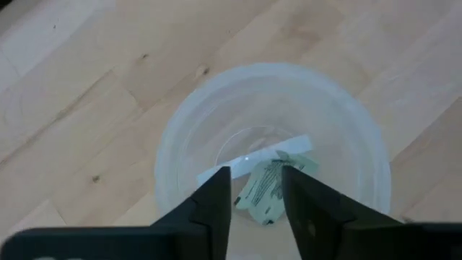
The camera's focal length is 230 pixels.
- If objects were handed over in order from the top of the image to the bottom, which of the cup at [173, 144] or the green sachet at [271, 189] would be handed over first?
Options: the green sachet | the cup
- the cup
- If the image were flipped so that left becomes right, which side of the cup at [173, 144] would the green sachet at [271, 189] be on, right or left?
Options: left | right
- left
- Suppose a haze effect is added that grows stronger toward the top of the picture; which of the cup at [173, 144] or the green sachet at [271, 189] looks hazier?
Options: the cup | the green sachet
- the cup
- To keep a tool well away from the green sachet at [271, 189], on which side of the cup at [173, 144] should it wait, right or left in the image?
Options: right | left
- left
